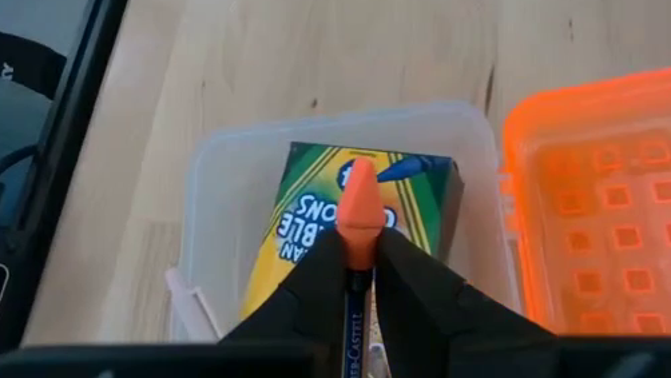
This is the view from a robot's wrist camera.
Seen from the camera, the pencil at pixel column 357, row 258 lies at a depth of 96 millimeters.
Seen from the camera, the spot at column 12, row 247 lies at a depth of 231 millimeters.
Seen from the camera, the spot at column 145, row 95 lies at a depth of 259 millimeters.
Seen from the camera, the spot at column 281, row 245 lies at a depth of 173 millimeters.
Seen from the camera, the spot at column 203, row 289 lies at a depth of 213 millimeters.
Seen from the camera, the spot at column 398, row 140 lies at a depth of 215 millimeters.
